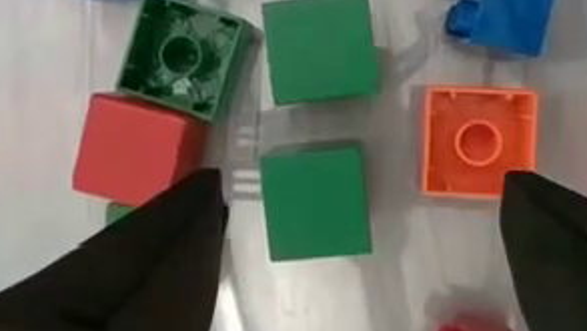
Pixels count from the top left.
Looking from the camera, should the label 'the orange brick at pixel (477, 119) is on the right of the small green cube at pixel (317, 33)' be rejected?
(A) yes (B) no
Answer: B
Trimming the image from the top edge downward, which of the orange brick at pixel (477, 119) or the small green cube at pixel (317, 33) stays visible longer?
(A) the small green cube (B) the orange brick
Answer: B
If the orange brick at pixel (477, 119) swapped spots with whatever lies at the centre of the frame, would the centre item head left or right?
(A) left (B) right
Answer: B
